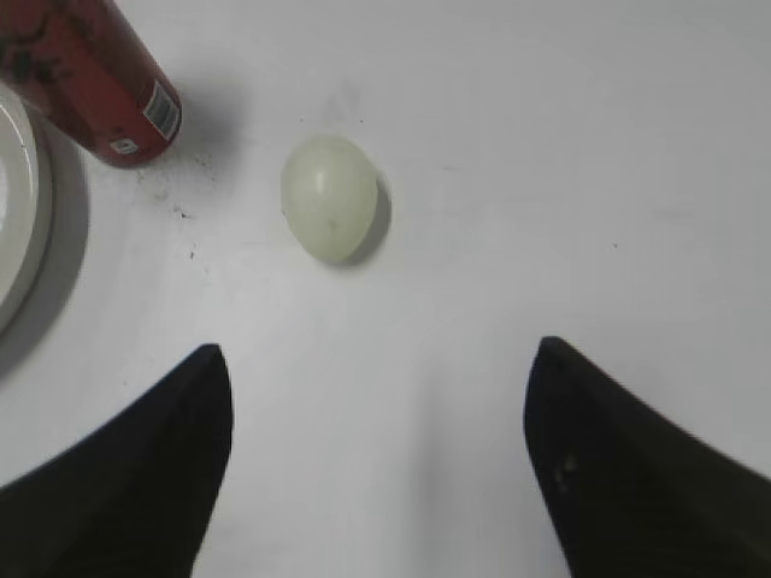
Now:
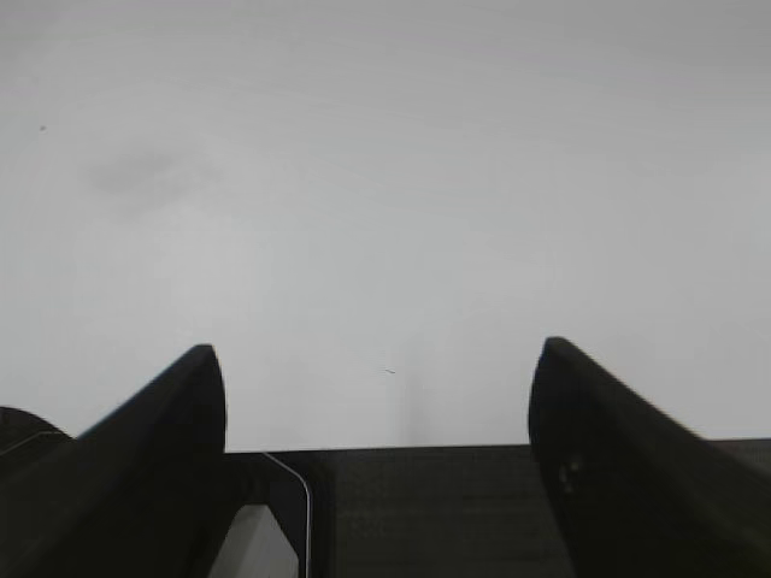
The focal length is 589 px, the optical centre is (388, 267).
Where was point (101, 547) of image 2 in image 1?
on the gripper
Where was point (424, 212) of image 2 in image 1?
out of view
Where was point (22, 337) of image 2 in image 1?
out of view
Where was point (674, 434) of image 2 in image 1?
on the gripper
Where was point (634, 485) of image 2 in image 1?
on the gripper
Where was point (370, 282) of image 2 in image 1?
out of view
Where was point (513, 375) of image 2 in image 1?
out of view
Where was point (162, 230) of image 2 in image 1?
out of view
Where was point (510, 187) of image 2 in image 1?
out of view
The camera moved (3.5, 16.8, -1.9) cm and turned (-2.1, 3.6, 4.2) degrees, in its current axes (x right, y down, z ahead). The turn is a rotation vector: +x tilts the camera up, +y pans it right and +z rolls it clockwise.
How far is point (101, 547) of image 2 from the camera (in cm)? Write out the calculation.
Same point in image 1: it moves with the camera, so can't triangulate
Estimated depth ~ 6.8 cm
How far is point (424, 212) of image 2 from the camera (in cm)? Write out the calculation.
Same point in image 1: out of view, so can't triangulate
Estimated depth ~ 30.0 cm
